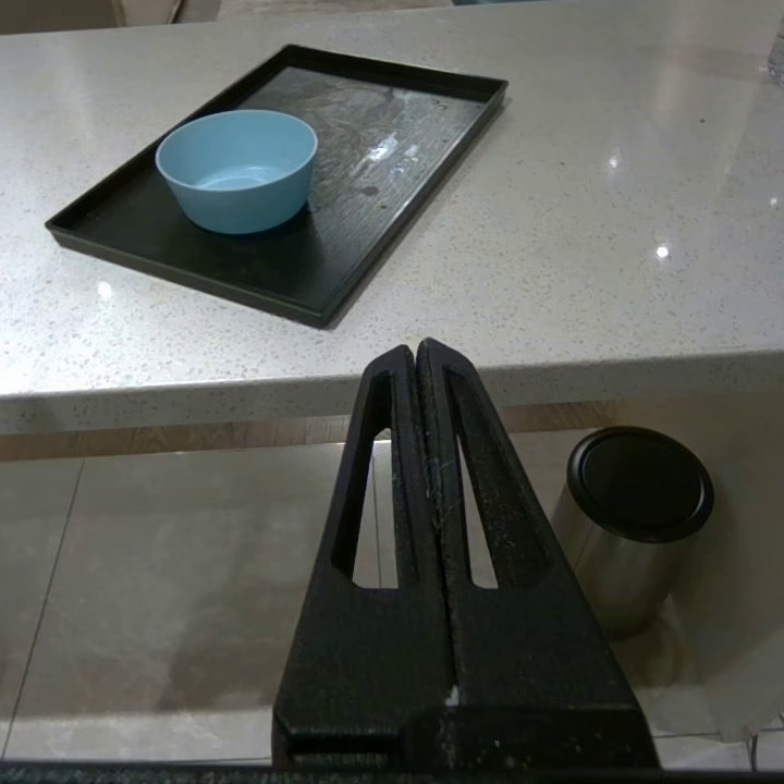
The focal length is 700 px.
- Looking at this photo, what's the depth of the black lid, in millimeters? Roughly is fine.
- In camera coordinates, the black lid has a depth of 1019 mm.
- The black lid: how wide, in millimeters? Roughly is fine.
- The true width of the black lid is 200 mm.
